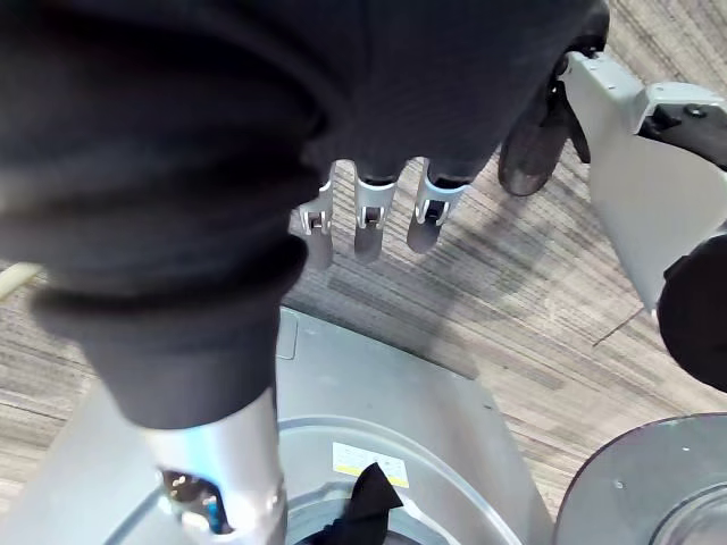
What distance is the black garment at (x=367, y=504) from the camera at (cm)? Approximately 32.1 cm.
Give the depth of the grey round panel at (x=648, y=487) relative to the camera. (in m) About 0.352 m from the camera.
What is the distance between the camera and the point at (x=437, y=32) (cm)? The camera is 4.7 cm from the point at (x=437, y=32).
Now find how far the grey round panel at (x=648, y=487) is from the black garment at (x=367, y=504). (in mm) Close to 299 mm.
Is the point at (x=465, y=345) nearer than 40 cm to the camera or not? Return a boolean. false
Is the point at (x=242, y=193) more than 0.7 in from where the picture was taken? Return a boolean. true
